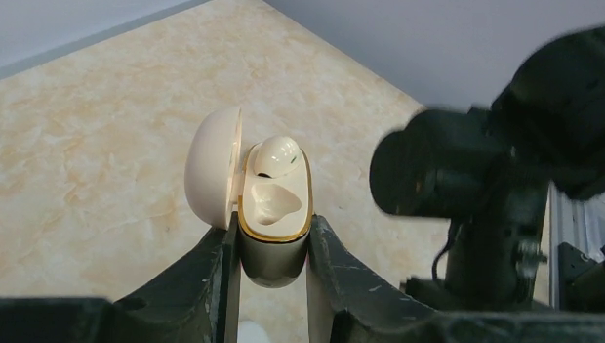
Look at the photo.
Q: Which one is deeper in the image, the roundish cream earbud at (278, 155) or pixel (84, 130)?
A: Pixel (84, 130) is deeper.
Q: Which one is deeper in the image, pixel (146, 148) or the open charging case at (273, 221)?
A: Pixel (146, 148) is deeper.
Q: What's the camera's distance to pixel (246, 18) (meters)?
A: Pixel (246, 18) sits about 0.777 meters away.
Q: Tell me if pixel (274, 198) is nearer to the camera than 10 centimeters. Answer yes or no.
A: no
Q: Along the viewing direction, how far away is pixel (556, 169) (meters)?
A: Looks like 0.250 meters.
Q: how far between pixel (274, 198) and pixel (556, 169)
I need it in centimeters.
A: Somewhere around 19.4 centimeters.
